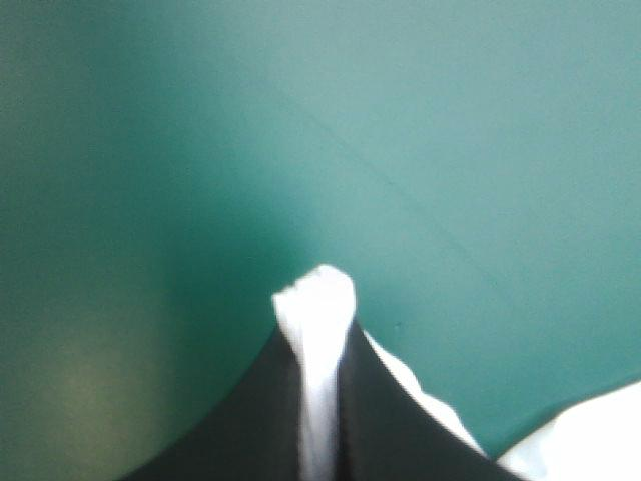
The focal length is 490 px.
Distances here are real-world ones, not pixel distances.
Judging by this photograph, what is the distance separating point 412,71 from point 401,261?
0.067 metres

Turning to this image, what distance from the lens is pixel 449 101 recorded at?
17.5cm

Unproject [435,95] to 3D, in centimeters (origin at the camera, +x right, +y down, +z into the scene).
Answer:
(4.2, -4.2, 17.5)

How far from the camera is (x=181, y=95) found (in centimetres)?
16.6

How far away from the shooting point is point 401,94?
0.570 ft

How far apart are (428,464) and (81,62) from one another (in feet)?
0.520

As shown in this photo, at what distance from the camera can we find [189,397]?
167mm

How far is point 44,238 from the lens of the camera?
162 millimetres

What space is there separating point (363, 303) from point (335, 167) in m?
0.048

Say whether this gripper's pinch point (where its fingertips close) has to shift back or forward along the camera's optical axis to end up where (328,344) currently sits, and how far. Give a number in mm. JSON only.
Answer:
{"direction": "back", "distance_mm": 23}

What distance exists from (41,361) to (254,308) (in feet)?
0.230

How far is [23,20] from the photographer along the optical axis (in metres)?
0.162

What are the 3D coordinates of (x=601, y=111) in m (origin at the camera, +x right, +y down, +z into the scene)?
(0.103, -0.038, 0.180)

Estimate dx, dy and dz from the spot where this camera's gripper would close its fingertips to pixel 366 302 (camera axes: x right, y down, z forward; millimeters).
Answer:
(16, -1, 53)

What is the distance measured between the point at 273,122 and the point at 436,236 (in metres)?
0.069

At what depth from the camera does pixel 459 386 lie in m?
0.176

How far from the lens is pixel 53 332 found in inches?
6.40

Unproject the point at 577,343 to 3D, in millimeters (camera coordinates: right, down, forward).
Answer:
(94, 46, 180)

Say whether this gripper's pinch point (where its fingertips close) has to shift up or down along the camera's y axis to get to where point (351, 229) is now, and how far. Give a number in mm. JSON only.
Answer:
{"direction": "up", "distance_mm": 27}

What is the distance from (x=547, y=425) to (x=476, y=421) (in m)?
0.026

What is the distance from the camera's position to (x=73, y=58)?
16.3 cm

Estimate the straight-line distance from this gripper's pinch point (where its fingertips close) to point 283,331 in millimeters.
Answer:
20
